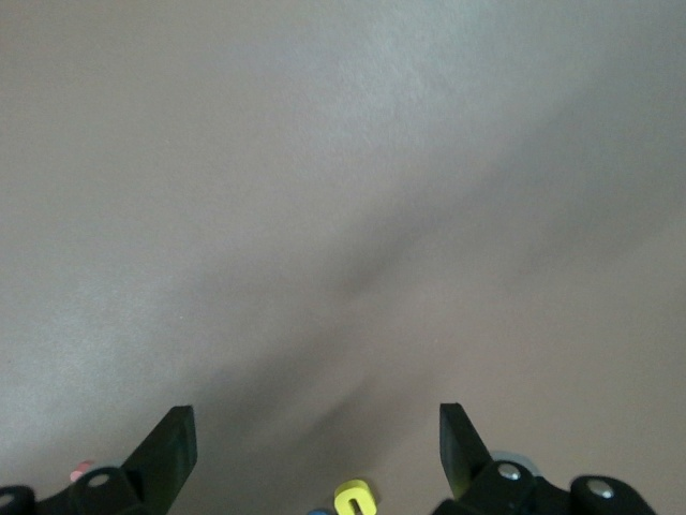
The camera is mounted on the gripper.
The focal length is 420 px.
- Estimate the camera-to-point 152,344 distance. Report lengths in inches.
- 9.8 inches
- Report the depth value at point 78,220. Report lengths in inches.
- 9.4 inches
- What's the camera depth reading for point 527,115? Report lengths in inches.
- 9.3 inches
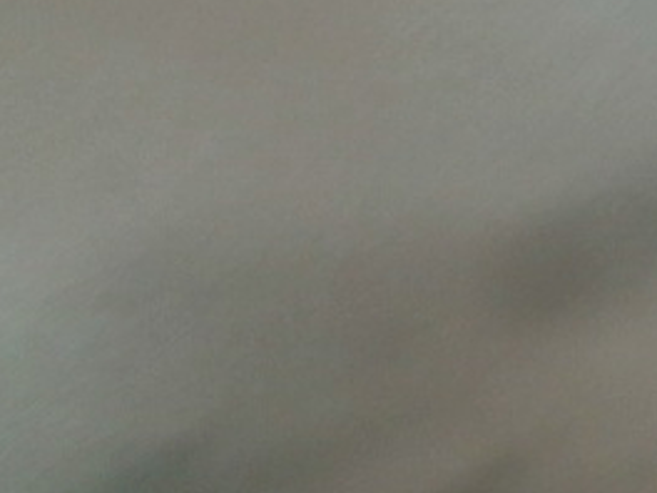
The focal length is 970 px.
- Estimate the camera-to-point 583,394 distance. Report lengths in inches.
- 9.9 inches
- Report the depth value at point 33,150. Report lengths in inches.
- 10.7 inches
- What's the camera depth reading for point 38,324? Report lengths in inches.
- 10.9 inches
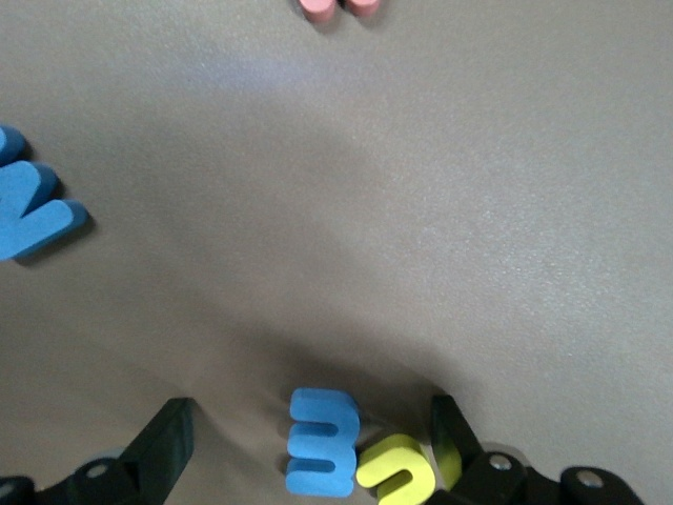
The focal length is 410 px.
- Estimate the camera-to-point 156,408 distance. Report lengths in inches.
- 5.7 inches
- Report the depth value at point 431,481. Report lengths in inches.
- 5.5 inches
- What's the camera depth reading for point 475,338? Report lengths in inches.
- 5.5 inches
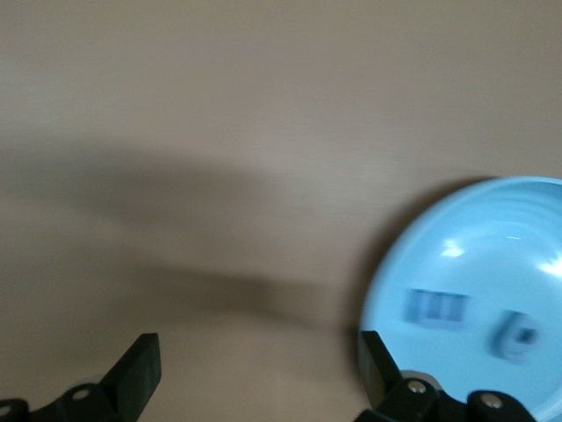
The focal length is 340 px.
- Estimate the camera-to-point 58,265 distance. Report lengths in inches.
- 8.1 inches
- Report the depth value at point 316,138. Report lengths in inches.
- 8.4 inches
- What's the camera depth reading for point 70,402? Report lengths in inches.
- 3.9 inches
